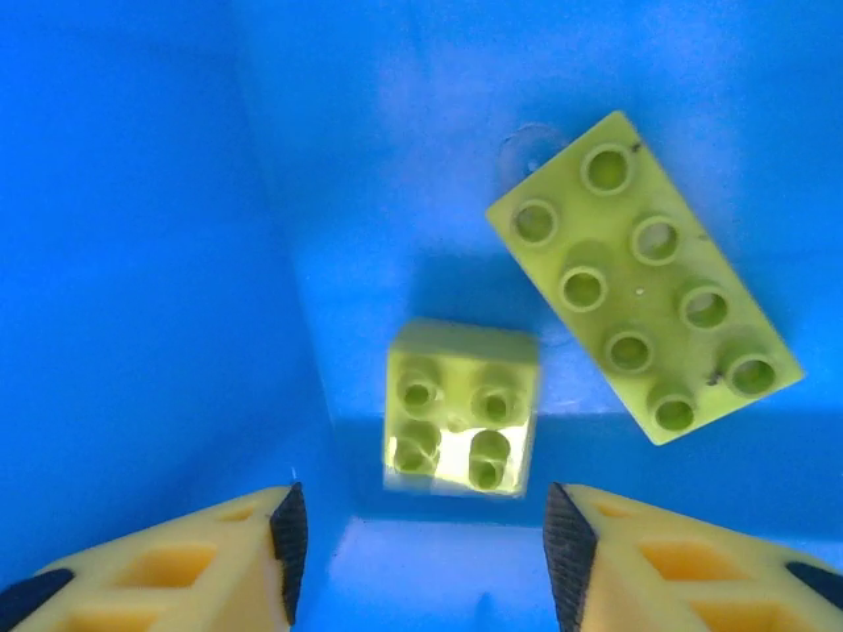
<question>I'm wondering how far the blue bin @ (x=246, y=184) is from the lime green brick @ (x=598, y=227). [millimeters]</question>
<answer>Somewhere around 76 mm.</answer>
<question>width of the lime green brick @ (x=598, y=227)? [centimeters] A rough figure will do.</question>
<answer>Best guess: 3 cm.</answer>
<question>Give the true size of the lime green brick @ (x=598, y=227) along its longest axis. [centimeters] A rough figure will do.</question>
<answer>Looks like 6 cm.</answer>
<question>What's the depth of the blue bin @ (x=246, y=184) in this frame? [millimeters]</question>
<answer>The depth is 117 mm.</answer>
